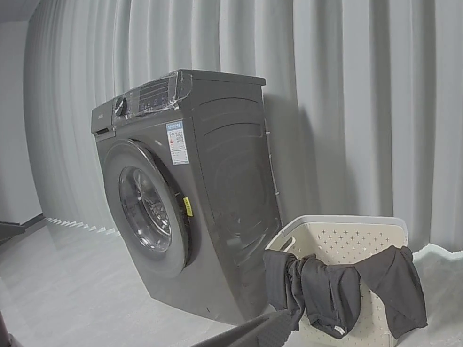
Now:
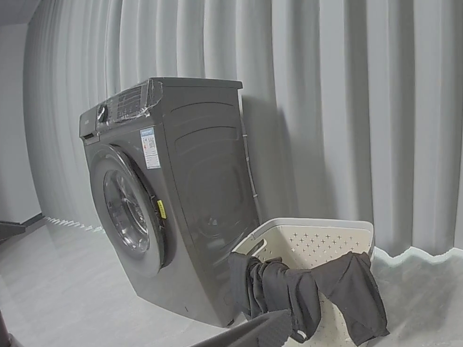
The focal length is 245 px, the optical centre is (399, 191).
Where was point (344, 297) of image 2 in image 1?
[390, 290]
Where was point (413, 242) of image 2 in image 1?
[431, 239]
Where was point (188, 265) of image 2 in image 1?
[214, 264]
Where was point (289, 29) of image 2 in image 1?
[313, 27]
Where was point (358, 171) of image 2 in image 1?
[381, 169]
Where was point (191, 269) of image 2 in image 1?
[217, 268]
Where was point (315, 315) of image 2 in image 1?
[355, 310]
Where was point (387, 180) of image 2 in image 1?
[409, 178]
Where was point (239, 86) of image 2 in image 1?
[262, 82]
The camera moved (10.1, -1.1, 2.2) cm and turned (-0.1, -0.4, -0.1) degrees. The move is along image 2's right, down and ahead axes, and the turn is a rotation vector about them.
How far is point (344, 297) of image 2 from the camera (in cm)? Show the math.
Match in image 1: (390, 290)
Lens distortion: too large to triangulate
Depth by eye ≈ 50.0 cm
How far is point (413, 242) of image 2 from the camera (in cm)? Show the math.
Match in image 1: (431, 239)
Lens distortion: small
With the camera's turn undone = (431, 239) rotated by (0.1, 0.4, 0.1) degrees = (433, 239)
Disparity in x = 433 − 413 = 20 px
Pixels from centre = 433 − 399 = 34 px
Depth = (focal length × move right − pixels from centre × move ahead) / disparity = (245 × 10.1 − 34 × 2.2) / 20 = (2474.5 − 74.8) / 20 = 2399.7 / 20 = 120.0 cm
